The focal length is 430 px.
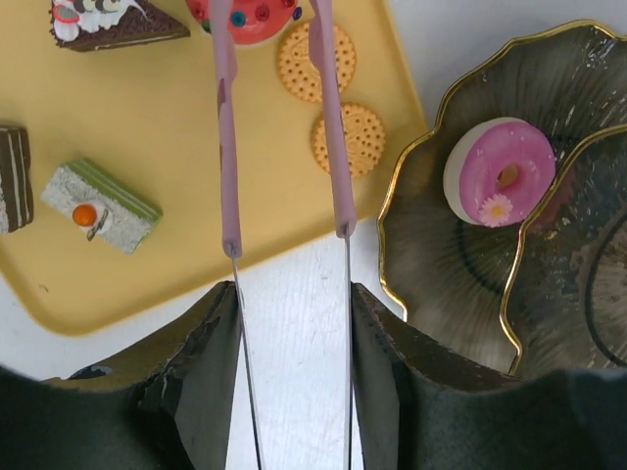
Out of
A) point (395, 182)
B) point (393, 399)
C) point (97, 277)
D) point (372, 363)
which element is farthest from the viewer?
point (97, 277)

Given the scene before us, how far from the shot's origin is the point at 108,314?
0.310 meters

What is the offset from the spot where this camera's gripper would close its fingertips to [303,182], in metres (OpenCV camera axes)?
(-0.001, -0.056, 0.144)

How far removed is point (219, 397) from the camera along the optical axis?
0.105 m

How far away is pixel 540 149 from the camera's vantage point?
25.8 cm

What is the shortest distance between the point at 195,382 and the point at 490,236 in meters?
0.275

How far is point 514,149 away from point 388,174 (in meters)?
0.079

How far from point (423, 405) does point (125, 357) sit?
5.6 cm

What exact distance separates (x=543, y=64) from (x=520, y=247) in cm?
15.2

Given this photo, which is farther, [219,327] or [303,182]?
[303,182]

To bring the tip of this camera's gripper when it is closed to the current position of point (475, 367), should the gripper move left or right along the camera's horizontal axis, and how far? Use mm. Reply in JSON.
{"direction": "right", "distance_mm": 36}

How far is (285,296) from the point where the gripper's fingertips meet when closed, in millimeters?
172

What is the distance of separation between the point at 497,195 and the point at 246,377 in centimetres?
22.7

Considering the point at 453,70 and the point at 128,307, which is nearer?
the point at 453,70

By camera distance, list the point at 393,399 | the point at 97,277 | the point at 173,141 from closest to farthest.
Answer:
the point at 393,399
the point at 173,141
the point at 97,277

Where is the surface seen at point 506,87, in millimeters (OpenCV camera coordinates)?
(116, -89, 260)

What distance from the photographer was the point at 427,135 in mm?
253

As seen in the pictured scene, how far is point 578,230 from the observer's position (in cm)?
16.5

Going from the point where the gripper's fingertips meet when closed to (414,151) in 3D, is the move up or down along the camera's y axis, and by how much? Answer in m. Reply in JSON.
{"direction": "up", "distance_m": 0.070}

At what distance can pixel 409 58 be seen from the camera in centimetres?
27.6

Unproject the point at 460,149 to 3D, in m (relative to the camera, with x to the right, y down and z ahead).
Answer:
(0.090, -0.053, 0.264)

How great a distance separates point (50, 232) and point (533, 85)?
334 mm

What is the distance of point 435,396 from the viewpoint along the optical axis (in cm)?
5.3

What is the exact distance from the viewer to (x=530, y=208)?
269 millimetres

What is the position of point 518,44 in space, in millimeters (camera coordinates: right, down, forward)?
(116, -108, 243)

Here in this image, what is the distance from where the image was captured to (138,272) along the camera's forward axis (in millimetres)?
304

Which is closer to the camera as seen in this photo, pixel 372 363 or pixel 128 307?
pixel 372 363
